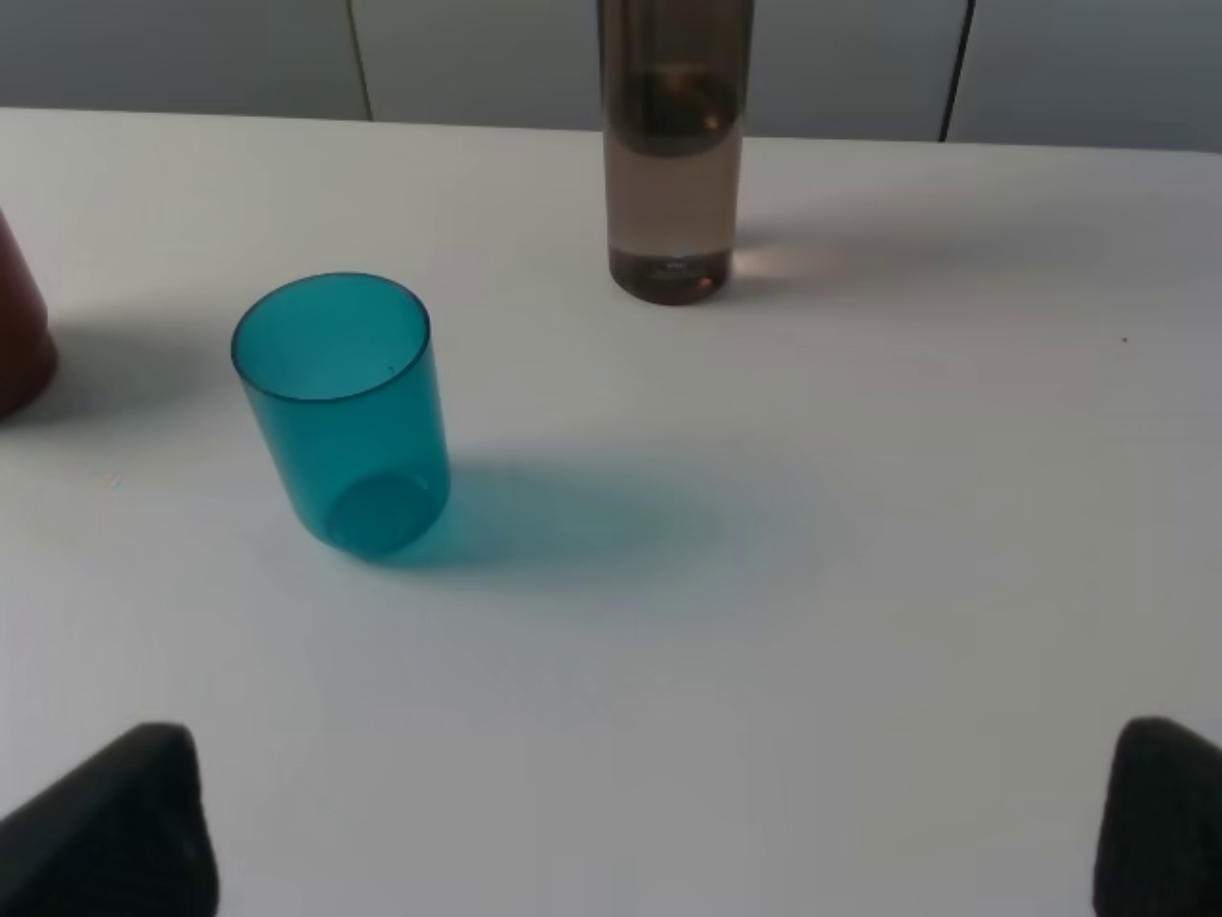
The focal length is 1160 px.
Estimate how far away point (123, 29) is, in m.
0.817
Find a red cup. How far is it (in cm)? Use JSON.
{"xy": [27, 352], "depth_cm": 51.6}
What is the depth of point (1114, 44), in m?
0.772
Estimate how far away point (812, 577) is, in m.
0.462
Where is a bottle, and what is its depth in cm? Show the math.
Position in the image: (676, 56)
Endpoints: (606, 152), (739, 152)
Apparent size = 739 - 606 = 133 px
Real size ≈ 6.0 cm
Distance from the camera = focal length × real size / apparent size = 1160 × 6.0 / 133 = 52.3 cm
